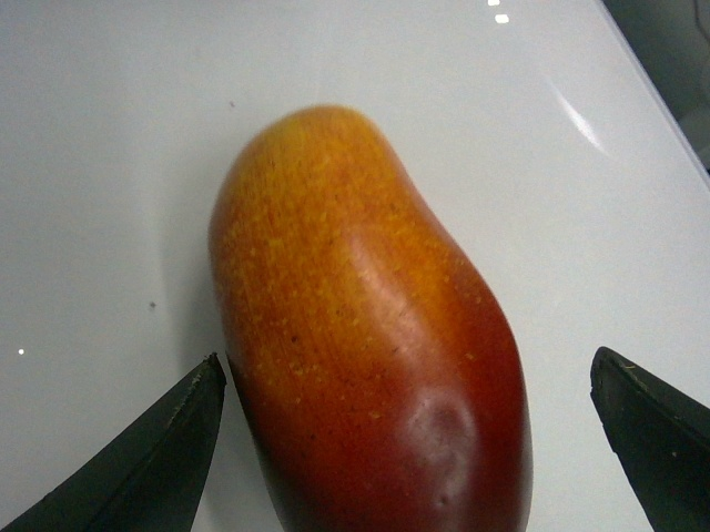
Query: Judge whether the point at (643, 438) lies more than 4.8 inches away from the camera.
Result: No
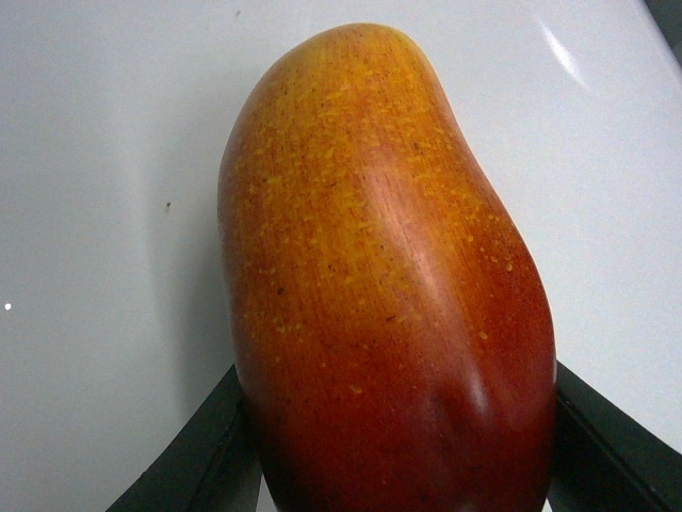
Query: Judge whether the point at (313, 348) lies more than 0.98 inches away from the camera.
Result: Yes
